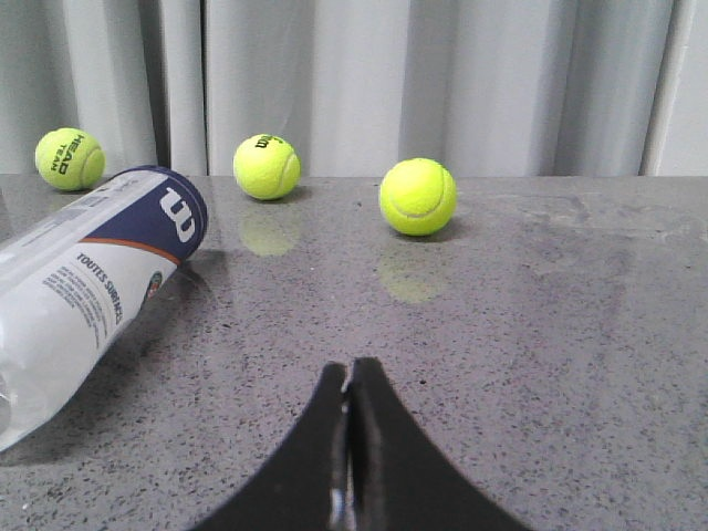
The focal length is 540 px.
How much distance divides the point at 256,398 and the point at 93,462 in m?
0.07

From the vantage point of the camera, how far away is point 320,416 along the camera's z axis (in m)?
0.09

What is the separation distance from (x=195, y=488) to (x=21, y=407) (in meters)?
0.07

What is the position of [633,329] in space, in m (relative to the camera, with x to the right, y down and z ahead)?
(0.147, 0.040, 0.291)

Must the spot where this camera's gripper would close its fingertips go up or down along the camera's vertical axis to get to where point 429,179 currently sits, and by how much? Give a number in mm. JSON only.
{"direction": "up", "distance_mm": 88}

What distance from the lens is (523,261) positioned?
38.1 centimetres

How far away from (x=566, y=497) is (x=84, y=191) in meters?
0.50

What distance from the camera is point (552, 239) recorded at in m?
0.42

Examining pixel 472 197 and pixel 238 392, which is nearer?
pixel 238 392

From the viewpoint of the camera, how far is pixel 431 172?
41.2 cm

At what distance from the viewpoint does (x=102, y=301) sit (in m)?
0.23

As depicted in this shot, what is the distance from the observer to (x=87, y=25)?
1.763ft

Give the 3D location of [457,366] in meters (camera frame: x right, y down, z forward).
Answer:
(0.048, 0.055, 0.265)

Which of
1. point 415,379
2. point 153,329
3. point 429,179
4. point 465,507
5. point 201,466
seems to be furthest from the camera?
point 429,179

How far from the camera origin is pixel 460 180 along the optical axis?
621 millimetres

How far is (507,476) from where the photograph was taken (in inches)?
7.87

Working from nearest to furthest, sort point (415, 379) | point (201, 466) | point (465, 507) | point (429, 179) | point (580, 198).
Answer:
point (465, 507) < point (201, 466) < point (415, 379) < point (429, 179) < point (580, 198)

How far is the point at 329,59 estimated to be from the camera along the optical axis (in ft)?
1.91

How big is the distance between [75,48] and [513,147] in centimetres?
47.3

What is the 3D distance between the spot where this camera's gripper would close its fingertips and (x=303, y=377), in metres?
0.15

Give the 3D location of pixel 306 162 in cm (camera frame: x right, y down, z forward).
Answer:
(-5.9, -10.5, 61.8)

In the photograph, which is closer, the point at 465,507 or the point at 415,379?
the point at 465,507

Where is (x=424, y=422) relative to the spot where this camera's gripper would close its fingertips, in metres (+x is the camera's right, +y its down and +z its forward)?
(0.027, 0.039, 0.111)

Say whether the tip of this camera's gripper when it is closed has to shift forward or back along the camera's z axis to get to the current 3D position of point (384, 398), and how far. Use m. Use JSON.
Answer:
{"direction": "back", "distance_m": 0.023}

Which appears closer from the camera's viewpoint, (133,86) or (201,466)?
(201,466)

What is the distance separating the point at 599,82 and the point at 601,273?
0.34 m

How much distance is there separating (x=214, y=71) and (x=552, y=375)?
457 mm
